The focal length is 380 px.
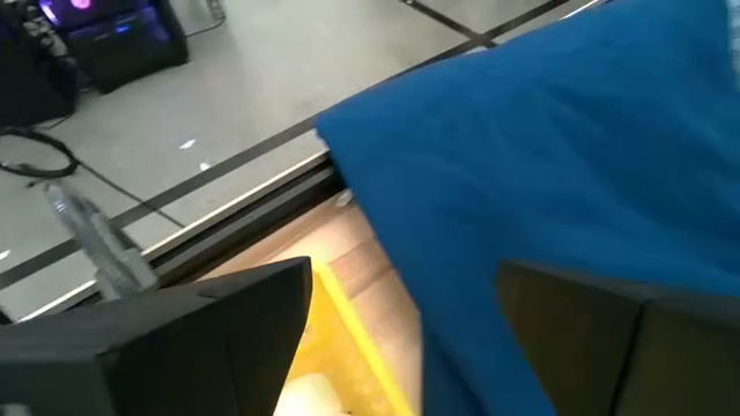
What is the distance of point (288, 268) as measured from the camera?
0.278 ft

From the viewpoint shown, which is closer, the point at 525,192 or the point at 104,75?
the point at 525,192

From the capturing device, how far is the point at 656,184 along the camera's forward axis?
16.1cm

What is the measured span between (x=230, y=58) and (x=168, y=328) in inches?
83.87

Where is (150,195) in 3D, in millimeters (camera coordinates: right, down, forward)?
(-814, -56, 1362)

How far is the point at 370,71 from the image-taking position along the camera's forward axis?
5.701 feet

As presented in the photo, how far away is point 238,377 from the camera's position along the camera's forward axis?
66 millimetres

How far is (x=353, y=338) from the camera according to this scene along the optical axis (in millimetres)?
160

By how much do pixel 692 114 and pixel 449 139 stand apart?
0.350 feet

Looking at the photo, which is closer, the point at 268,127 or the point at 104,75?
the point at 268,127

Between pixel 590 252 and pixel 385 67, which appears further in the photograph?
pixel 385 67

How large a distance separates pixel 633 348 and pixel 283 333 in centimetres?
6.8

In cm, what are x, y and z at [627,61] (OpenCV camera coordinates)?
(11.7, -6.9, 17.0)

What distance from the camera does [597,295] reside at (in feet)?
0.237

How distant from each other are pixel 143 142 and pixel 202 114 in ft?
0.863

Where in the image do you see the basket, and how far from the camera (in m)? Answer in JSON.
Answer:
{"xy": [354, 361], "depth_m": 0.161}

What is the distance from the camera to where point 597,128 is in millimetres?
166

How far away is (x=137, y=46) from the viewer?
176.6cm
